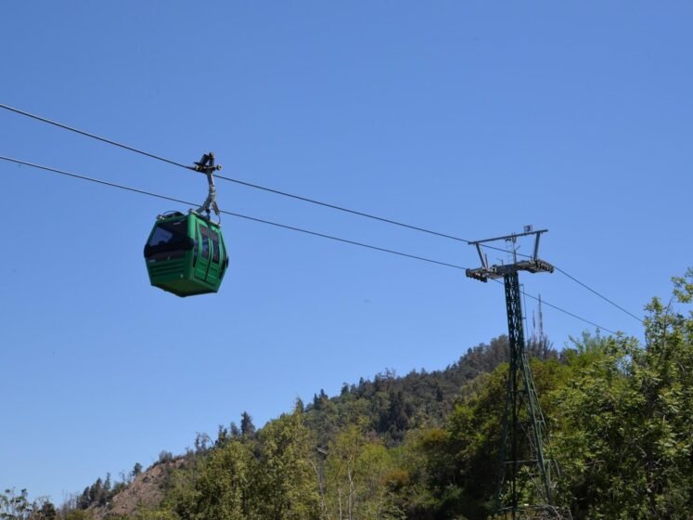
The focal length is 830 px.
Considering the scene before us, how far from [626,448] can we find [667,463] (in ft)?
3.86

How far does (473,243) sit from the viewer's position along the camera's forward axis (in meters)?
37.6

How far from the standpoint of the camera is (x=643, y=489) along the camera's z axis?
2244cm

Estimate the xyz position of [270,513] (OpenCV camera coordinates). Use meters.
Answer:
(-4.28, 14.23, 46.86)

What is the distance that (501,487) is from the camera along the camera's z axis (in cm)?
3514

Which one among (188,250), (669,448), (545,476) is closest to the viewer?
(188,250)

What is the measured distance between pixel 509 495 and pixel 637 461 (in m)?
17.6

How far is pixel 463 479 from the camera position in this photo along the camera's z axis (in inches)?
2983

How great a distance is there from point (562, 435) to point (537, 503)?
434 inches

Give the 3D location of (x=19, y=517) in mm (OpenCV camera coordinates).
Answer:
(-18265, 14360, 46698)

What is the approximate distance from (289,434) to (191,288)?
30.6 metres

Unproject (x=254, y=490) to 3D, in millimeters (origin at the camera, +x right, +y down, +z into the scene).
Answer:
(-5295, 13293, 48036)

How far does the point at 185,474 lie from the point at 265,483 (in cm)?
1063

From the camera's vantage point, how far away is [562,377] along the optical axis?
6459 centimetres

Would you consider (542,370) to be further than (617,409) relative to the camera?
Yes

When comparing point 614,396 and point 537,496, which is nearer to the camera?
point 614,396

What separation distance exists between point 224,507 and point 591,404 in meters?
29.9

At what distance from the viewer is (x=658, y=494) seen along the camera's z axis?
22839 mm

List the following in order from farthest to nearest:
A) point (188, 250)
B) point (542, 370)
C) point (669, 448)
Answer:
1. point (542, 370)
2. point (669, 448)
3. point (188, 250)

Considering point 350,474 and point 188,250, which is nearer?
point 188,250

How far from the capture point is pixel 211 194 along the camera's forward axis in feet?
58.4

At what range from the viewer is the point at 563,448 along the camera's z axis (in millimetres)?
24798

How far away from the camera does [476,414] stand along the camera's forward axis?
6714 centimetres
